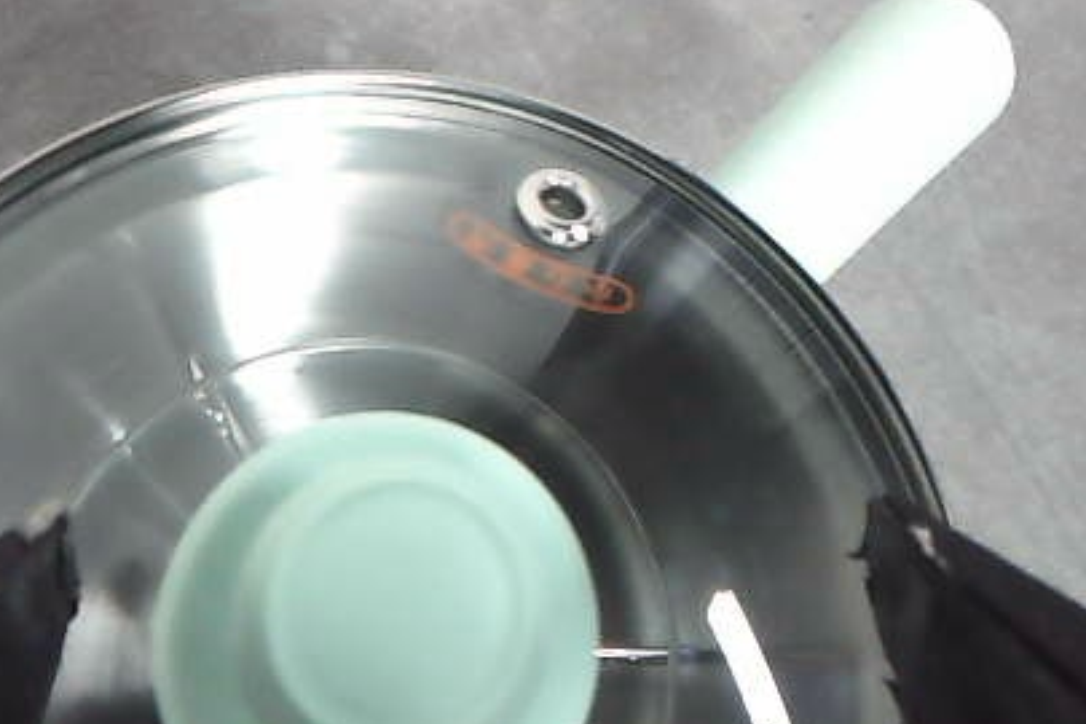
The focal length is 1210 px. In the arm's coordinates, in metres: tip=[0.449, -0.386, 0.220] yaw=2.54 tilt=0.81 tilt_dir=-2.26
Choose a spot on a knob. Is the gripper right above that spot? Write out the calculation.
Knob: at (376, 636)
Going straight down, the gripper lands at: (480, 546)
Offset right in the picture ≈ -0.011 m
Offset up in the picture ≈ -0.009 m
Picture right, in the arm's axes = (cos(yaw), sin(yaw)) = (cos(2.54), sin(2.54)) = (-0.824, 0.566)
Picture up, in the arm's axes = (-sin(yaw), cos(yaw)) = (-0.566, -0.824)
Move = offset right · picture right + offset up · picture up = -0.011 · (-0.824, 0.566) + (-0.009) · (-0.566, -0.824) = (0.014, 0.001) m
Goal = tip + move = (0.449, -0.386) + (0.014, 0.001) = (0.463, -0.385) m
Length of the move = √(0.014² + 0.001²) = 0.014 m
Lined up (within 0.02 m)? 0.014 < 0.02, so yes
